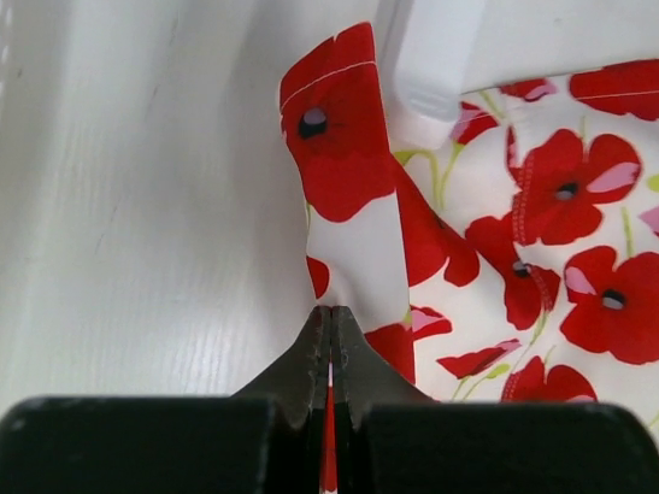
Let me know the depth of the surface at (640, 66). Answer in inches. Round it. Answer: The depth is 8 in.
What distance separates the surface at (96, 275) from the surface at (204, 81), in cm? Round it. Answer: Close to 9 cm.
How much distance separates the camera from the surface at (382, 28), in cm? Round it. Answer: The surface at (382, 28) sits about 18 cm away.
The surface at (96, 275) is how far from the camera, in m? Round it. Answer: About 0.19 m from the camera.
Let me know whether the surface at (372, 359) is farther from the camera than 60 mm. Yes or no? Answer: yes
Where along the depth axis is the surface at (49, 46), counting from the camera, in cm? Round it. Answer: It's roughly 16 cm from the lens.
